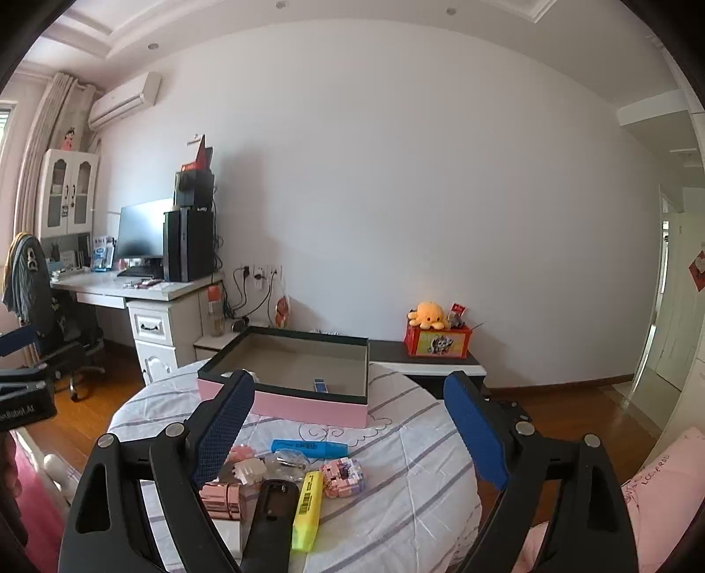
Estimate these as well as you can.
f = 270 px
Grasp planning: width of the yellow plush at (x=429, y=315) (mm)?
~191 millimeters

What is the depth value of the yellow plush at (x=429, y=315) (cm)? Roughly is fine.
~132 centimeters

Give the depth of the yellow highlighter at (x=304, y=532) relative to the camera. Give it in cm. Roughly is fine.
~19 centimeters

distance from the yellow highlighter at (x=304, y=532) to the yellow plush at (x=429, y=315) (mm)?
~1224 millimeters

